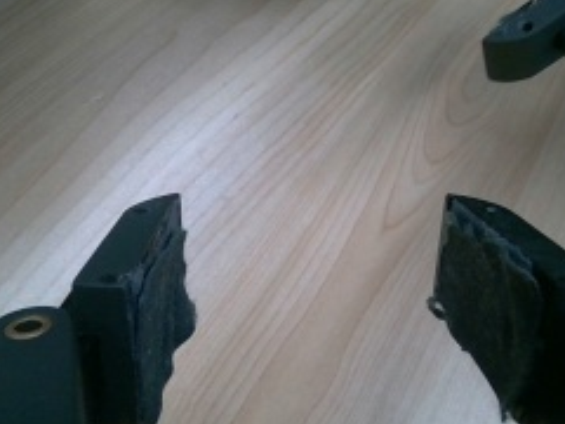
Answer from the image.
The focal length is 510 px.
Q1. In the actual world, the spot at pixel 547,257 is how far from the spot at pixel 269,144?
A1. 154 mm

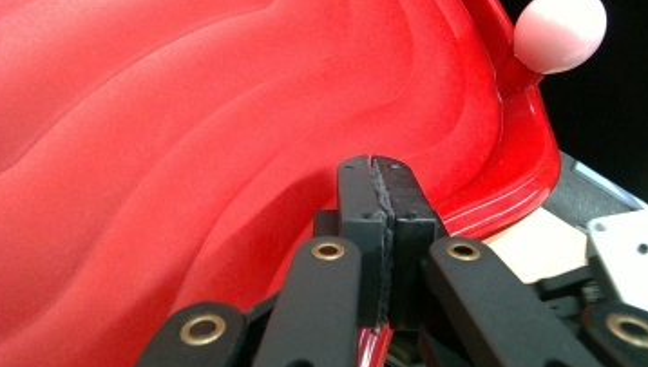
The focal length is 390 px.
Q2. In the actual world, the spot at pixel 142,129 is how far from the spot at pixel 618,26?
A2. 1357 mm

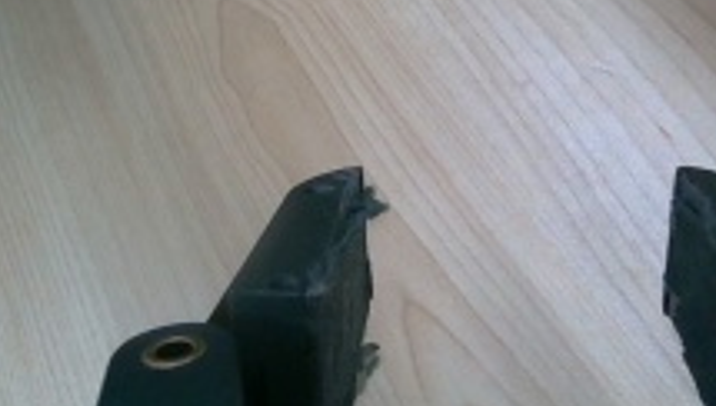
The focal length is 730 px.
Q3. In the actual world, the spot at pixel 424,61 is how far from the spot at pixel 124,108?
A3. 100 mm

